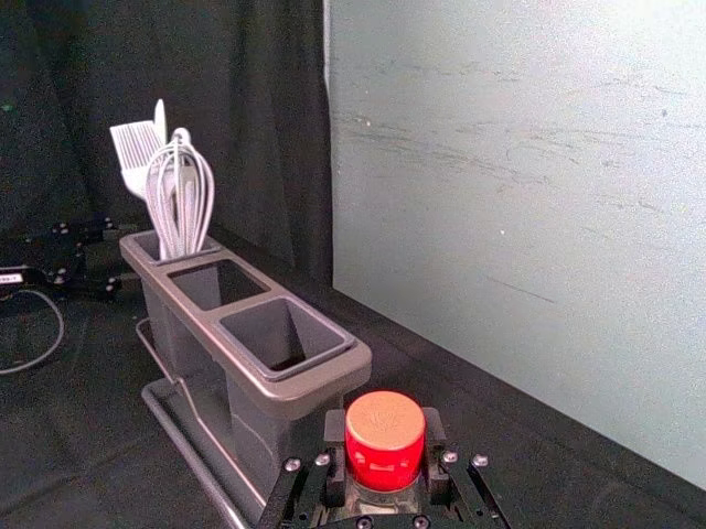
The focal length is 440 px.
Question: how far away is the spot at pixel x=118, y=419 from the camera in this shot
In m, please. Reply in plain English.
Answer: The camera is separated from the spot at pixel x=118, y=419 by 0.380 meters.

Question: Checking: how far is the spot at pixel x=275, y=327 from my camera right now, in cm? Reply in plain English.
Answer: Looking through the camera, the spot at pixel x=275, y=327 is about 26.2 centimeters away.

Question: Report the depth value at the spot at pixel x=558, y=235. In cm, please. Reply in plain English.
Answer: The spot at pixel x=558, y=235 is at a depth of 66.0 centimeters.

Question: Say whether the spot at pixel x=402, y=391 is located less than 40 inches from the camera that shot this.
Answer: Yes.

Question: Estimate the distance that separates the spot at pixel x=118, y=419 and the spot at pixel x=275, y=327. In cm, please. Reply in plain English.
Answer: From the spot at pixel x=118, y=419 to the spot at pixel x=275, y=327 it is 22.1 centimeters.

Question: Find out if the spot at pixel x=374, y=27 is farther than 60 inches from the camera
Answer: No.

